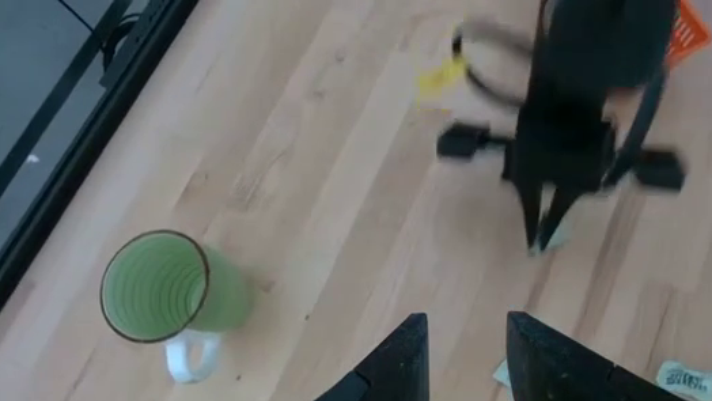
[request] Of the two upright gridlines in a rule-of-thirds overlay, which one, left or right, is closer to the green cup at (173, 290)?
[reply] left
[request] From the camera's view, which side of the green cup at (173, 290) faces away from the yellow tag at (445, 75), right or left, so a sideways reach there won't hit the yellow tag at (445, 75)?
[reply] left
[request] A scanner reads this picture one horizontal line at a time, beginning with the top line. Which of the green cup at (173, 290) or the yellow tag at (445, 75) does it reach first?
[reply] the yellow tag
